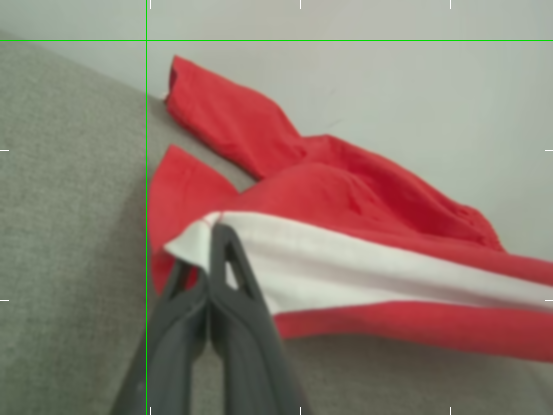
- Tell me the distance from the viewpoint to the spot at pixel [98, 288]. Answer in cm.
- About 12.7 centimeters.
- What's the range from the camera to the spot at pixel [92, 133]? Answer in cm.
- About 19.2 centimeters.
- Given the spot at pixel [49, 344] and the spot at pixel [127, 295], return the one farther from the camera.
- The spot at pixel [127, 295].
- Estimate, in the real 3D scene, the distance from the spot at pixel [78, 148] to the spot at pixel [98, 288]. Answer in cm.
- About 7.9 centimeters.
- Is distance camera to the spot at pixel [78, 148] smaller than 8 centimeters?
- No.
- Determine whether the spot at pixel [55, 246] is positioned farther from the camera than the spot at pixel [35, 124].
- No.
